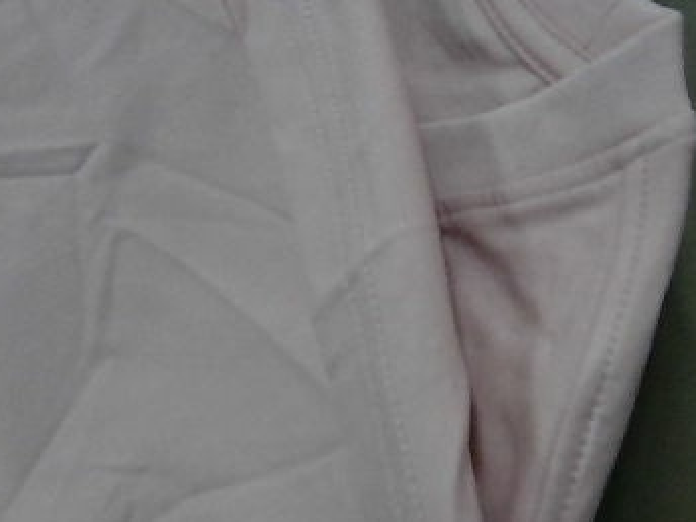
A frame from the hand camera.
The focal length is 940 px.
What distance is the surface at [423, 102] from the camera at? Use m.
Looks like 0.214 metres.

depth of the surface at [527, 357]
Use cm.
Maybe 19.7 centimetres.

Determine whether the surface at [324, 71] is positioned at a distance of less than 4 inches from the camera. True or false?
False

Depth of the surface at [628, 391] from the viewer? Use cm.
Maybe 18.7 centimetres.

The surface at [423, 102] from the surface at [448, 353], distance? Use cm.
About 6.2 centimetres, straight-line.

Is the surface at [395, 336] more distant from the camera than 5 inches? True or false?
True

